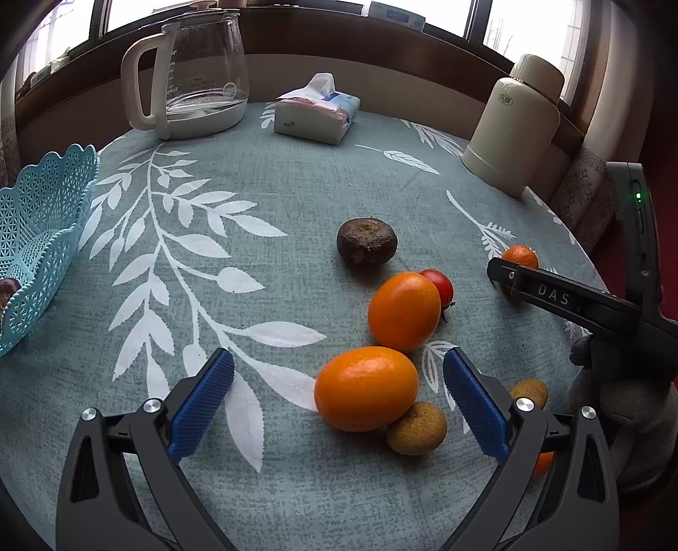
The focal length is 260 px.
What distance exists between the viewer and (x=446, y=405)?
0.12 meters

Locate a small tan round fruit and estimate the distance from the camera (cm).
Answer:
[416,428], 9.3 cm

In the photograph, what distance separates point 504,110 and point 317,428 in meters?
0.44

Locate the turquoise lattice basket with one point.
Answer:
[38, 237]

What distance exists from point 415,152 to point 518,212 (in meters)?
0.17

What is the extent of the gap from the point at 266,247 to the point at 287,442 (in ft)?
0.39

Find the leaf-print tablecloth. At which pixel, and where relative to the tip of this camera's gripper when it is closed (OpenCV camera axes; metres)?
[254, 297], offset (-0.046, -0.024, 0.013)

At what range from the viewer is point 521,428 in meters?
0.05

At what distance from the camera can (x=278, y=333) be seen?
13.3cm

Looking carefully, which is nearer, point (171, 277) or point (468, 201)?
point (171, 277)

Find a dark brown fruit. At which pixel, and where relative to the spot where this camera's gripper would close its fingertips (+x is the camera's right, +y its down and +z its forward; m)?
(367, 240), offset (0.019, -0.058, 0.028)

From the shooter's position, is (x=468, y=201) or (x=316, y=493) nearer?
(x=316, y=493)

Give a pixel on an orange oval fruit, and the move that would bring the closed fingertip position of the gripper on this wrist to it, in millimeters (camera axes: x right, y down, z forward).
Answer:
[365, 388], offset (11, 6, -40)

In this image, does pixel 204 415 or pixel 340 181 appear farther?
pixel 340 181

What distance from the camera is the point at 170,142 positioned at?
0.26 meters

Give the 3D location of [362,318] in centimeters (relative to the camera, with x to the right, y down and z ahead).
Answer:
(1.5, 2.3, 14.8)

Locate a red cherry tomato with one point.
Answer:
(439, 285)

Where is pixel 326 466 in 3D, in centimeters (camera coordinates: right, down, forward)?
(-0.4, 8.3, 9.4)

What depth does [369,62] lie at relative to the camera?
1.335 ft

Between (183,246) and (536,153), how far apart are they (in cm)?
47.0

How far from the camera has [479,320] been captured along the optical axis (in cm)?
16.2

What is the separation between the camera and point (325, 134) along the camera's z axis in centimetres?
29.0

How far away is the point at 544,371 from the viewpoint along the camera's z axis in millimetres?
141
